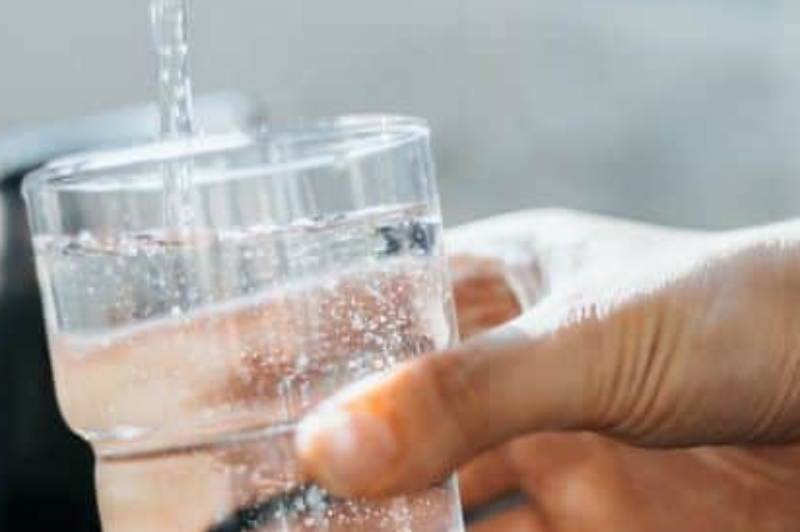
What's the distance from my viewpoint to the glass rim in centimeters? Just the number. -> 49.4
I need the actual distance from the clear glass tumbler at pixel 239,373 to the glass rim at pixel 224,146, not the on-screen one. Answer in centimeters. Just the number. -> 4.2
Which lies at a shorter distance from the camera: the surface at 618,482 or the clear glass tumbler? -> clear glass tumbler
